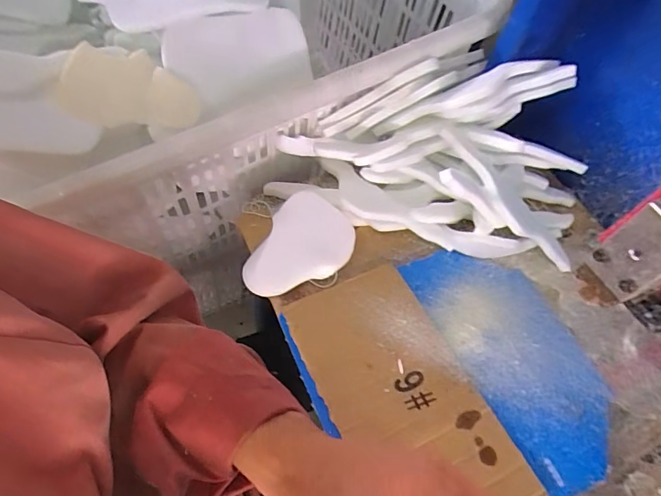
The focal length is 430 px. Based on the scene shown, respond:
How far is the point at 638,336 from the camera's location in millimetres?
566

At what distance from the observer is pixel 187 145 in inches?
19.05

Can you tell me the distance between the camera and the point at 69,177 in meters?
0.444

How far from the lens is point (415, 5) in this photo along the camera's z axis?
2.518 ft

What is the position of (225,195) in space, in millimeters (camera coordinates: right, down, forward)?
(-159, -79, 647)

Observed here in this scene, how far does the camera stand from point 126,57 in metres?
0.472

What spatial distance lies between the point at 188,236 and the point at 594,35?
0.646 meters

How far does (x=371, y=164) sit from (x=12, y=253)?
1.336 feet

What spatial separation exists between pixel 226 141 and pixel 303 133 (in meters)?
0.144

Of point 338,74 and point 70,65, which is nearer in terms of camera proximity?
point 70,65

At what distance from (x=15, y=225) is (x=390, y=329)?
1.263 feet

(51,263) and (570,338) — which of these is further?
(570,338)

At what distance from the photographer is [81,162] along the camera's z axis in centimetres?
44.8

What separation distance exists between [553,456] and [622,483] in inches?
2.85

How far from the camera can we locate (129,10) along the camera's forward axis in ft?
1.887

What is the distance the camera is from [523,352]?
1.743 feet

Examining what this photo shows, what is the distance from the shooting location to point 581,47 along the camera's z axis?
0.617 m

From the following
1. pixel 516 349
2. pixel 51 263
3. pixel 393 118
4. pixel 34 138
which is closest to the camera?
pixel 51 263

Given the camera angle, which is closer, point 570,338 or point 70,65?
point 70,65

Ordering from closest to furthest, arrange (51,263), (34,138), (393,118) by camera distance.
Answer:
1. (51,263)
2. (34,138)
3. (393,118)

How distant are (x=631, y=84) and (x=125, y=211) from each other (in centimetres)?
67.1

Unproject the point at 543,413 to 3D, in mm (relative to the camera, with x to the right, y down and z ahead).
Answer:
(232, 181, 495)

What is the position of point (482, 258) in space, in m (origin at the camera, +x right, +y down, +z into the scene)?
(0.197, 0.013, 0.587)
